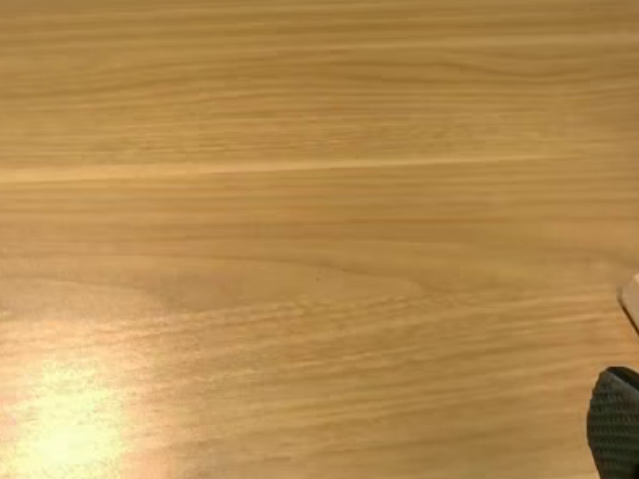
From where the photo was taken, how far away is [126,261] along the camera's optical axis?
26.5 centimetres

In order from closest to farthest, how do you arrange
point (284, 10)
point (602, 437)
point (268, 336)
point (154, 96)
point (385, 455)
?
point (602, 437)
point (385, 455)
point (268, 336)
point (154, 96)
point (284, 10)

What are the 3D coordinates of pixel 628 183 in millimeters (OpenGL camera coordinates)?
(153, 28, -322)

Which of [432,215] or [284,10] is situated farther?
[284,10]

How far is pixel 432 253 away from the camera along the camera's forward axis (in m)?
0.282

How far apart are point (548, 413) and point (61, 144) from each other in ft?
0.813

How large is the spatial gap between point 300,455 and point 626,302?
14.5 cm

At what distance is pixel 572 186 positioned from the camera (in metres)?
0.317

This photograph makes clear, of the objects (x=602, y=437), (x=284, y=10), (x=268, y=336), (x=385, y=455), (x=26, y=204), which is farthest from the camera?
(x=284, y=10)

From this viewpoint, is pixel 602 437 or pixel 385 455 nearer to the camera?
pixel 602 437

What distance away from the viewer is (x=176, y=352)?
0.238 metres

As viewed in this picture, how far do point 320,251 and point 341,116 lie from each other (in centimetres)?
9.7

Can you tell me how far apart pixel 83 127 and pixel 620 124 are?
289 millimetres

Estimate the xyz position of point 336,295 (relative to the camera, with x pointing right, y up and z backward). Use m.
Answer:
(0.007, -0.022, -0.262)

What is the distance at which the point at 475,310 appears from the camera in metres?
0.263

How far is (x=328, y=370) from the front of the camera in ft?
0.784

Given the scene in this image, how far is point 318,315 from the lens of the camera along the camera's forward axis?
25.5 centimetres

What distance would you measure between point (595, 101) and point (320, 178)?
176mm

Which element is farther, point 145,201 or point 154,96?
point 154,96

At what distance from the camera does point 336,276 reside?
0.269 m

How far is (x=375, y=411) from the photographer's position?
230mm

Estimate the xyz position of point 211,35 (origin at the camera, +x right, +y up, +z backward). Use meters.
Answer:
(-0.068, 0.128, -0.388)
